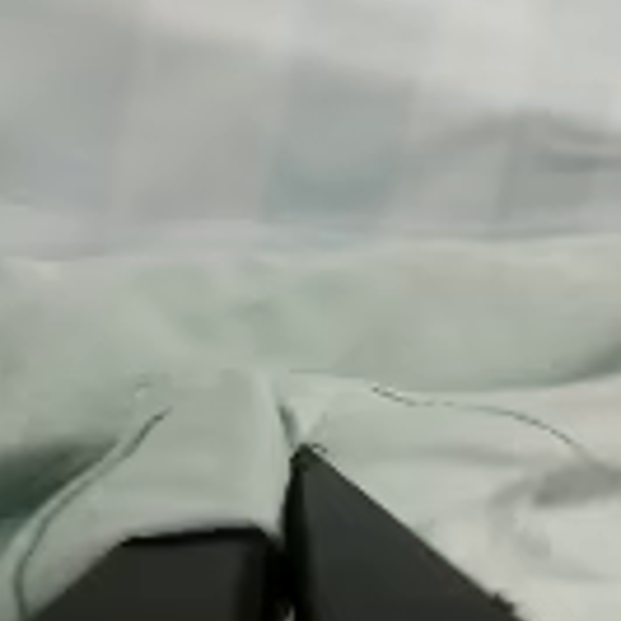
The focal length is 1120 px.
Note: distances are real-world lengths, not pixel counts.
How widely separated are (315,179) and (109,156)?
0.181 ft

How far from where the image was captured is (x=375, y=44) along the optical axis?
268mm

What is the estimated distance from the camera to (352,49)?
264 mm

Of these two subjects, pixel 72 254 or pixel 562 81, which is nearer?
pixel 72 254

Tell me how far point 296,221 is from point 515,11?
3.29 inches

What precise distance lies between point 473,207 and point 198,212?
0.087m

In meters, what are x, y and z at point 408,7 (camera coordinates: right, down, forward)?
(0.024, -0.073, 0.270)

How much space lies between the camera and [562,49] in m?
0.307

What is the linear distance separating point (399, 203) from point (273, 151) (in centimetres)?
4.3

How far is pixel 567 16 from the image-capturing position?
30.4cm

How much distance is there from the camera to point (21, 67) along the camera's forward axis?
0.217 metres

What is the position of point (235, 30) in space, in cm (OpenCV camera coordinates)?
(-1.6, -6.1, 24.3)

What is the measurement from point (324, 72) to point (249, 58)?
0.021 m

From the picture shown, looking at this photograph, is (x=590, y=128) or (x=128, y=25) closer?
(x=128, y=25)

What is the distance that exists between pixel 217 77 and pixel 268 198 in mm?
32

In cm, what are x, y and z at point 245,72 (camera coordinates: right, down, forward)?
(-1.4, -5.3, 24.8)

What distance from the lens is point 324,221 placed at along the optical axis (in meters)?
0.273

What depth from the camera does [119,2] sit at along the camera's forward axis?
22.5 cm

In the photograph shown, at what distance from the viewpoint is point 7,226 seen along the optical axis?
8.81 inches

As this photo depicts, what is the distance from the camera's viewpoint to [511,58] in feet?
0.971
